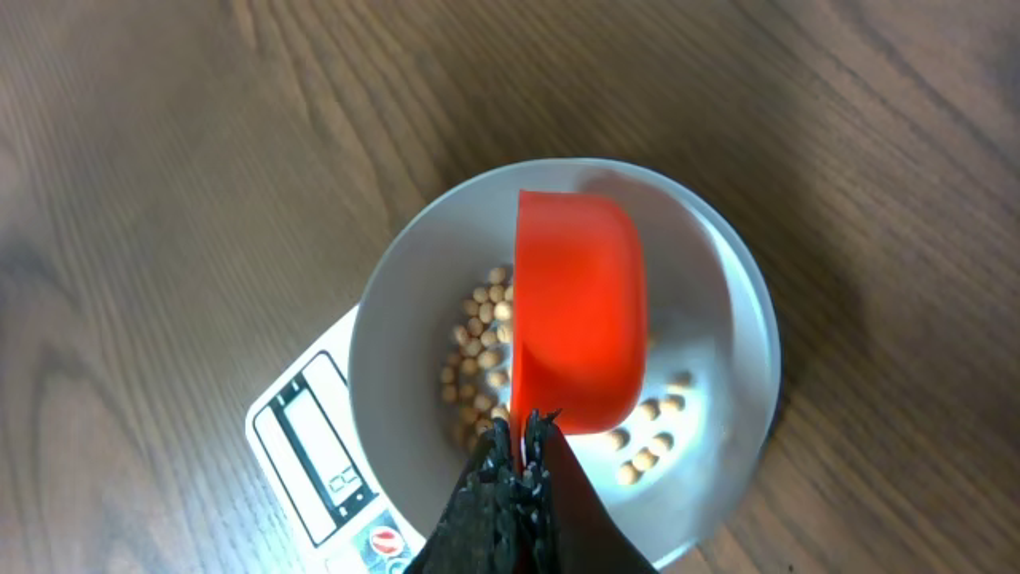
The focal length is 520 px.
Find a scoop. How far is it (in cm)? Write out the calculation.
Location: (579, 265)
Opposite edges: (577, 433), (583, 195)
Apparent size = sqrt((583 - 577)**2 + (433 - 195)**2) = 238 px
True size ~ 5.7 cm
Distance = focal length * true size / apparent size = 520 * 5.7 / 238 = 12.5 cm
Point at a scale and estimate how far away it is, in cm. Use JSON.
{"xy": [356, 536], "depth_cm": 21.7}
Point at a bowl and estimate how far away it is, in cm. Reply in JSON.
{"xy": [713, 356], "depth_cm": 16.6}
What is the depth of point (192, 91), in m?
0.328
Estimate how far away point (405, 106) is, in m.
0.281
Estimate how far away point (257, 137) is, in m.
0.304
